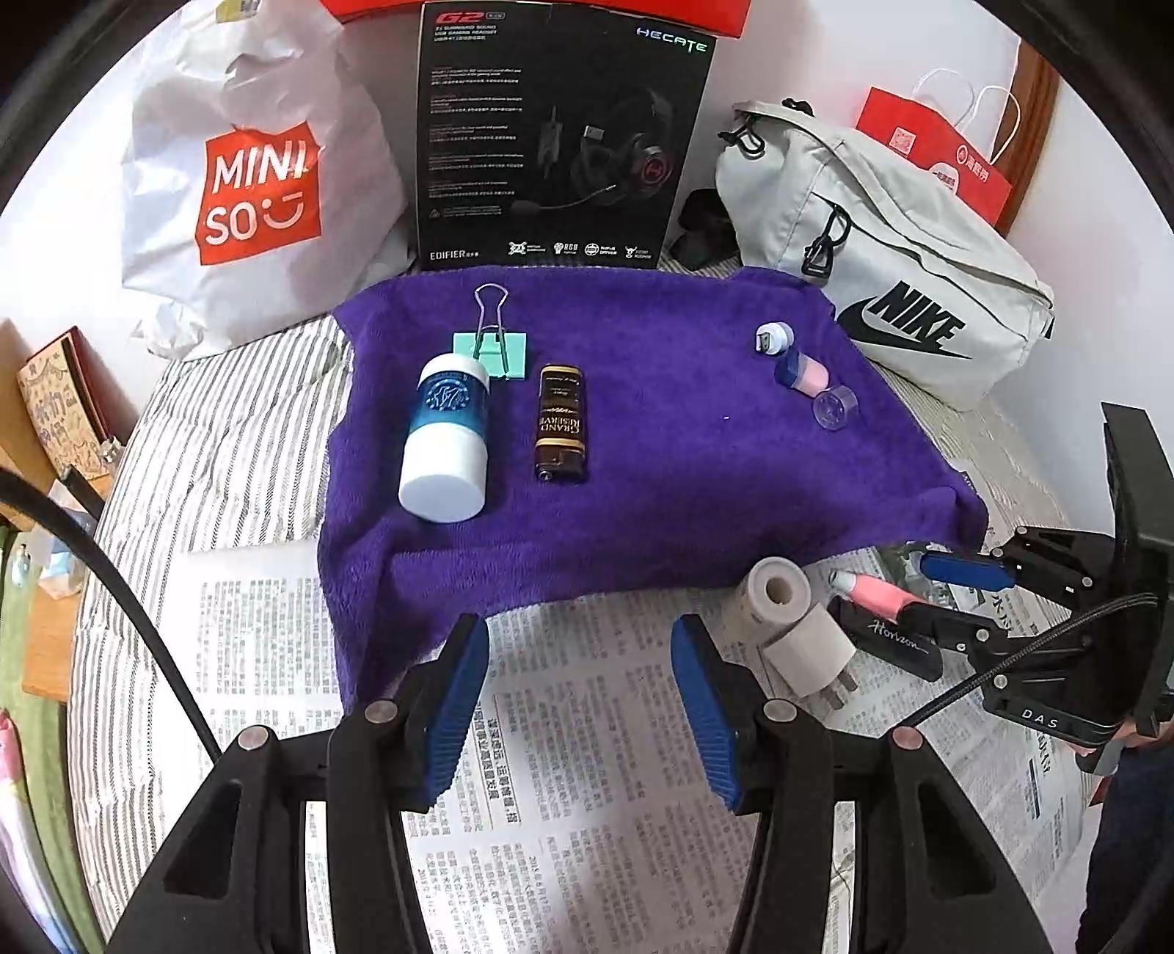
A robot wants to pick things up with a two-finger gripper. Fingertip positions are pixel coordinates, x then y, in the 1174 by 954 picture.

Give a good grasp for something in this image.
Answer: [[515, 420], [601, 424]]

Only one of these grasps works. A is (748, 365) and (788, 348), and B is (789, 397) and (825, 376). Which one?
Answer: B

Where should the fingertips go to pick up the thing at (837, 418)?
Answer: [[769, 353], [856, 435]]

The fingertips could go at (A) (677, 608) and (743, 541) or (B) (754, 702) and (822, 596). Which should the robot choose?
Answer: B

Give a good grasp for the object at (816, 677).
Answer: [[735, 688], [817, 590]]

